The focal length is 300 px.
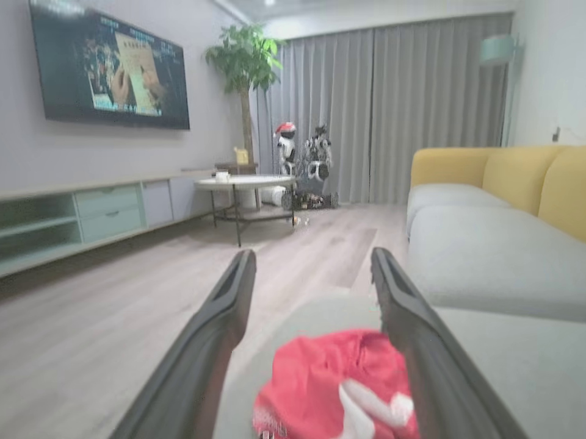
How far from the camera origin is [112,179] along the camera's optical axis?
1.992 m

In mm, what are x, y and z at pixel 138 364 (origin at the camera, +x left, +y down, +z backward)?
(498, 471, -960)

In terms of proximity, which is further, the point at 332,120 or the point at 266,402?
the point at 332,120

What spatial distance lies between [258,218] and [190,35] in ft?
6.116

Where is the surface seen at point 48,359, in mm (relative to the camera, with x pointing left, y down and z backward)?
(824, 472, -995)

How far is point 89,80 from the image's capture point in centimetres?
195.8

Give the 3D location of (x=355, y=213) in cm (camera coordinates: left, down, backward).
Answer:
(-68.7, -7.0, -325.4)

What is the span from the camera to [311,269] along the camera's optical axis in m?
1.694

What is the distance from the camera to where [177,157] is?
281.3cm

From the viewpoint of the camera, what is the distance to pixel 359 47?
3.577 m

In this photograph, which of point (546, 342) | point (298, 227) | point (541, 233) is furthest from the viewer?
point (298, 227)

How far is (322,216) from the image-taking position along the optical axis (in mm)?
3087

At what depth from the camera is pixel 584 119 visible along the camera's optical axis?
157.4 cm

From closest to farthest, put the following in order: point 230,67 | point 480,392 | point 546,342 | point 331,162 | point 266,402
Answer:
point 480,392
point 266,402
point 546,342
point 230,67
point 331,162

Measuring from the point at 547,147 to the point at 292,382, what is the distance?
191.6 centimetres

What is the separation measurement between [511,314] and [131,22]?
2897 mm

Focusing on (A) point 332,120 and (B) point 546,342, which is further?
(A) point 332,120

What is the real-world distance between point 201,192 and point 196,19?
173.8 centimetres

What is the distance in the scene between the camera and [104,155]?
214.6cm

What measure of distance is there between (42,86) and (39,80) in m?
0.070

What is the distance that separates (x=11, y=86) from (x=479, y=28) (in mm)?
4041

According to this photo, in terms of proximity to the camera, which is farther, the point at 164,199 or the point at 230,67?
the point at 230,67

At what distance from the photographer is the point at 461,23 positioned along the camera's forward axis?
3162 mm
